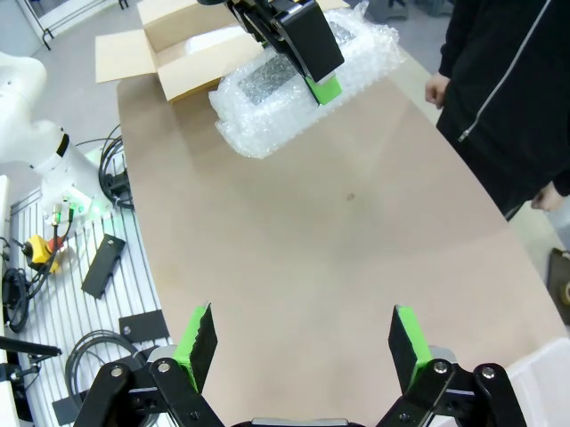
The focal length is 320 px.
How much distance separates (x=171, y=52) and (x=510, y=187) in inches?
36.12

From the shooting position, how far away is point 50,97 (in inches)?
85.99

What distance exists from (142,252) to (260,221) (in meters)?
0.327

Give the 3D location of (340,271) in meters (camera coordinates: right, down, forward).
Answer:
(0.084, 0.078, 0.479)

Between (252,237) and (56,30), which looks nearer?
(252,237)

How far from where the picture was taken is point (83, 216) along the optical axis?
0.711 meters

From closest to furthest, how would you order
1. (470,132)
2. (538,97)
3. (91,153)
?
(538,97), (470,132), (91,153)

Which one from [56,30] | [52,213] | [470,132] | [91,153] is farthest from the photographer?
[56,30]

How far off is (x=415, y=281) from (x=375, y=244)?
8.7 cm

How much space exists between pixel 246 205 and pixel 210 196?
69mm

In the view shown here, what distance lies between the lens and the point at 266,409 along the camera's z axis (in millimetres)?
401

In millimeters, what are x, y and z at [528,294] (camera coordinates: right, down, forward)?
(415, 127, 427)

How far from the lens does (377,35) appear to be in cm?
23.7

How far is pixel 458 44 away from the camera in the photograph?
0.578m

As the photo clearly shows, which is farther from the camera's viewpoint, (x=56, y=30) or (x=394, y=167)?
(x=56, y=30)

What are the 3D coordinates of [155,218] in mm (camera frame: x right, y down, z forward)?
(-232, -4, 545)

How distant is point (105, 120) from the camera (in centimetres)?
191.9

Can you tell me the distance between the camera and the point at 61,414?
1.661 ft

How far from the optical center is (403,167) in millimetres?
549

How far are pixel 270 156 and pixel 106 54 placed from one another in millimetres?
453

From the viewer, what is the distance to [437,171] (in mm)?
541

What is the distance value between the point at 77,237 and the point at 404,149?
2.607ft
